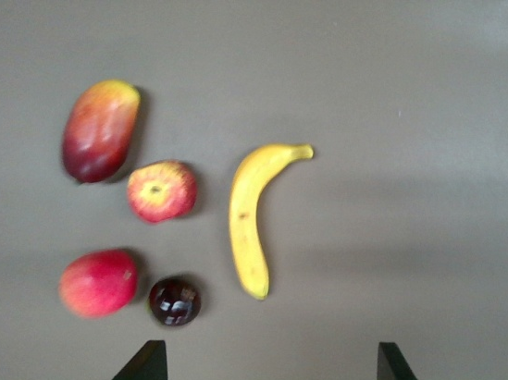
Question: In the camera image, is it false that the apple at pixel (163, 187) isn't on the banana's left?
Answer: Yes.

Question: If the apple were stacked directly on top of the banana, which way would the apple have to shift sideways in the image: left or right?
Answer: Right.

